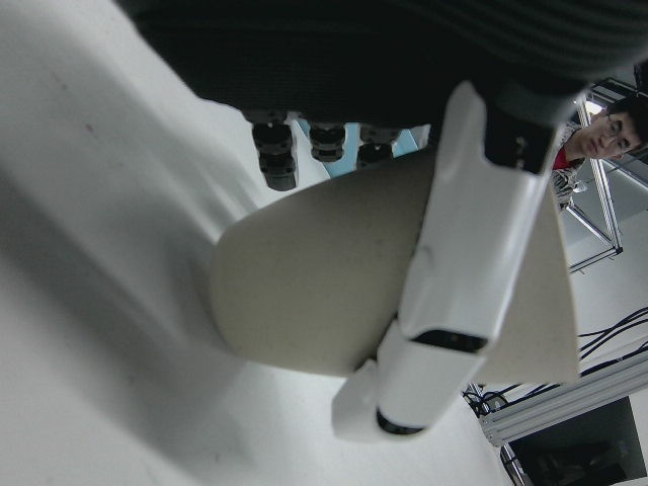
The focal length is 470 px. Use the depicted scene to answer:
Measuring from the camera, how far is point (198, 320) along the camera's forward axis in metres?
0.159

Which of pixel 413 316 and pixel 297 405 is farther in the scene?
pixel 297 405

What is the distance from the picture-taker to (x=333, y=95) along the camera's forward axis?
91 mm

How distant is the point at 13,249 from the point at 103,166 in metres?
0.054

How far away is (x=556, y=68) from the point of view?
6.5 centimetres

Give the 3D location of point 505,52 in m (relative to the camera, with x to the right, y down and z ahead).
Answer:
(0.025, -0.026, 0.065)

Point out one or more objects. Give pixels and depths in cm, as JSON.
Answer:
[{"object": "cup", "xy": [334, 284], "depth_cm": 11.7}]

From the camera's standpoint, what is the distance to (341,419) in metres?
0.119

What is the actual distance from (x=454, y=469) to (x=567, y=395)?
0.531m

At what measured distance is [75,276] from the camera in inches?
4.55

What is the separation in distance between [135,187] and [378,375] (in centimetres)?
10.7

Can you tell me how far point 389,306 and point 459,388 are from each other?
0.085 ft

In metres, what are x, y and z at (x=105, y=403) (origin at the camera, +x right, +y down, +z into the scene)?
(-0.050, 0.037, 0.106)

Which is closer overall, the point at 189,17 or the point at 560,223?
the point at 189,17

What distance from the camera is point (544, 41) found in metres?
0.061

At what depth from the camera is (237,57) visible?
83 millimetres

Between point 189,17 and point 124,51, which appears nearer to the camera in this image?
point 189,17

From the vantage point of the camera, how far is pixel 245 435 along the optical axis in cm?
15.2
